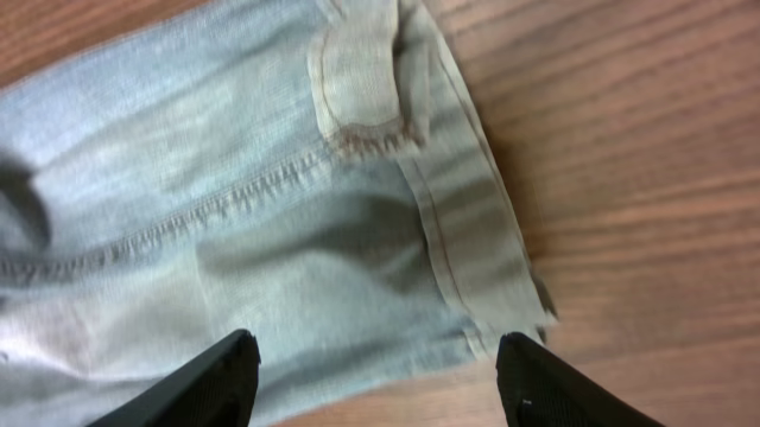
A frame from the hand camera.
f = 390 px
The distance separating the denim at pixel (252, 187) from the fingertips is 12.2cm.
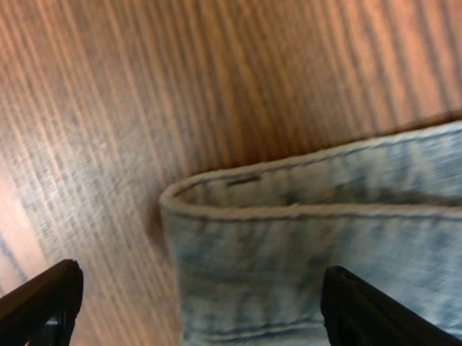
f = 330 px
The distance separating the denim at pixel (401, 207) from the fingertips is 7.1cm.
